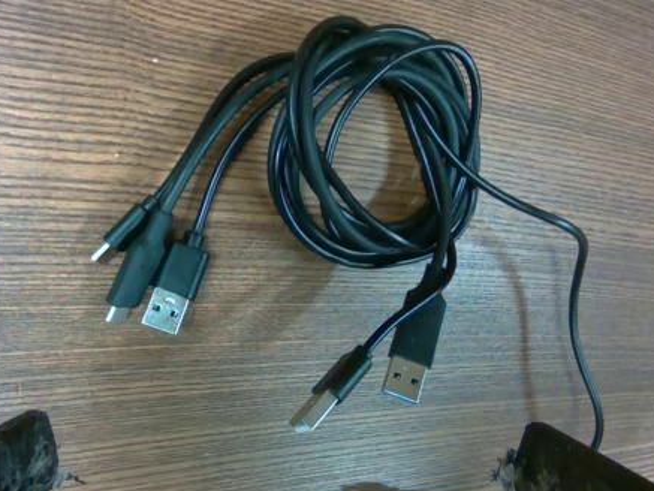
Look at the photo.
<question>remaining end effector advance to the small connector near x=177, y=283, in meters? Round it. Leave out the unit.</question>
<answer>0.07</answer>
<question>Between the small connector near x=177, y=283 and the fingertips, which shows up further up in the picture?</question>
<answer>the small connector near x=177, y=283</answer>
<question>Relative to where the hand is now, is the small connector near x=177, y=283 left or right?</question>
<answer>left</answer>
